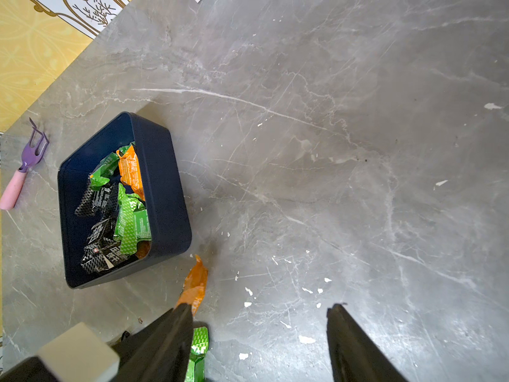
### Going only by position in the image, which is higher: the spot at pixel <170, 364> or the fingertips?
the fingertips

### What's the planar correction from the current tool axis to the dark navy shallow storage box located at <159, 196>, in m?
left: 0.119 m, then down: 0.034 m

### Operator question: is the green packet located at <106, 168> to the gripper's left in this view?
yes

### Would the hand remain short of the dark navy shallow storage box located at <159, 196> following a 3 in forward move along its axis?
yes

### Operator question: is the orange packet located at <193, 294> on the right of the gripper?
no

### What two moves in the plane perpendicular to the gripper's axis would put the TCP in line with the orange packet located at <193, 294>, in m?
left: 0.073 m, then down: 0.125 m

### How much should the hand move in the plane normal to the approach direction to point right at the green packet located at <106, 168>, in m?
left: 0.237 m, then down: 0.032 m

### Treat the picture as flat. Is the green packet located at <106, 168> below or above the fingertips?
above

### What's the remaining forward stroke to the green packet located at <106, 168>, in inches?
10.0 in

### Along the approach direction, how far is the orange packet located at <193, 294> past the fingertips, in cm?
11.3 cm

